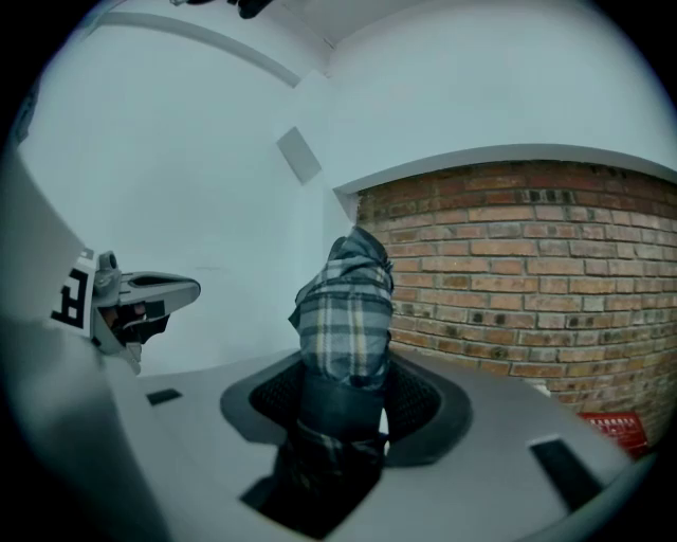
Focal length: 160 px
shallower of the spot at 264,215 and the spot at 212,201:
spot at 212,201
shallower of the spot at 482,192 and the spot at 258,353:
spot at 482,192
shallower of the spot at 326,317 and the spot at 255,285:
spot at 326,317
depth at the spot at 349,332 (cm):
8.0
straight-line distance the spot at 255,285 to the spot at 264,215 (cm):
27.8
